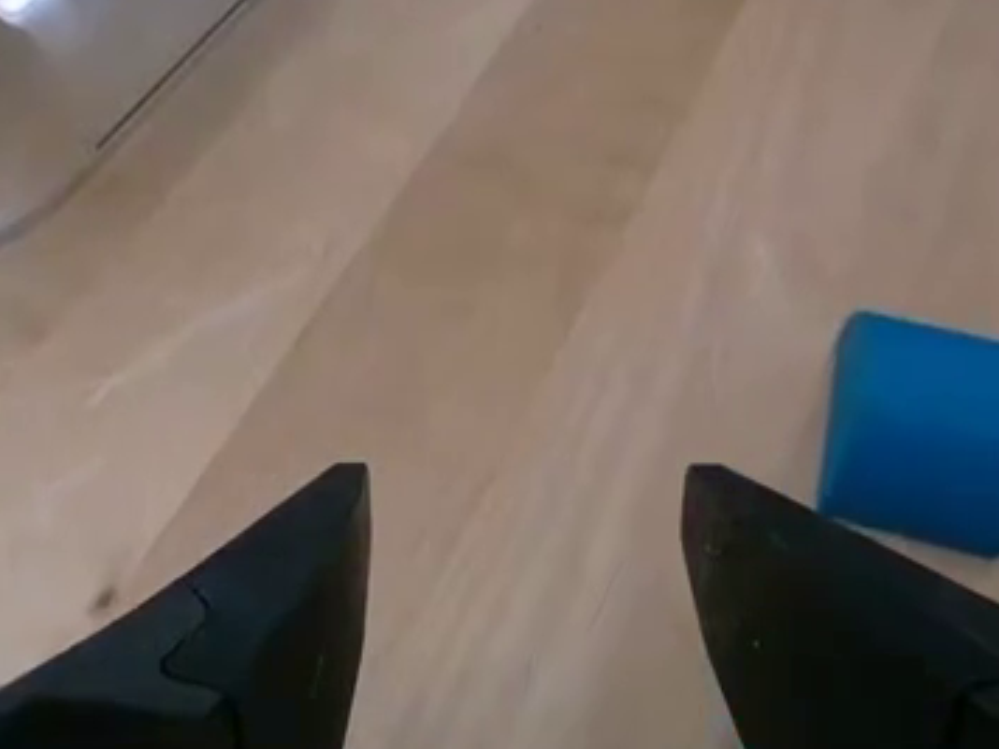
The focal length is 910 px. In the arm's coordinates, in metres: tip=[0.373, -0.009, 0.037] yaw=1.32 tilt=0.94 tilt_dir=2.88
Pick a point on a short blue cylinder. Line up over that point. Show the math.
Short blue cylinder: pixel (947, 430)
Where the gripper would land: (498, 633)
Gap right in the picture ≈ 0.071 m
Gap up in the picture ≈ 0.025 m
Picture right, in the arm's axes = (cos(yaw), sin(yaw)) = (cos(1.32), sin(1.32)) = (0.248, 0.969)
Picture up, in the arm's axes = (-sin(yaw), cos(yaw)) = (-0.969, 0.248)
Move = gap right × picture right + gap up × picture up = 0.071 × (0.248, 0.969) + 0.025 × (-0.969, 0.248) = (-0.007, 0.075) m
Goal = tip + move = (0.373, -0.009) + (-0.007, 0.075) = (0.366, 0.066) m
Length of the move = √((-0.007)² + 0.075²) = 0.075 m
Lined up already (within 0.02 m)? 0.075 ≥ 0.02, so no
